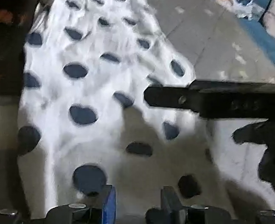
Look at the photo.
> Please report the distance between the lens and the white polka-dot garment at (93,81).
Maybe 27.1 cm.
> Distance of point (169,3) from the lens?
I'd say 58.2 cm.
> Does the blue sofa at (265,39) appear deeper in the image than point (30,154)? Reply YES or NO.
YES
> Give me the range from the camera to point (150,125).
Depth: 26.8 cm.
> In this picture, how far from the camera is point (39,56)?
It's 26.0 cm away.
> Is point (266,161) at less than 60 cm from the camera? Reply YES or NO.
YES
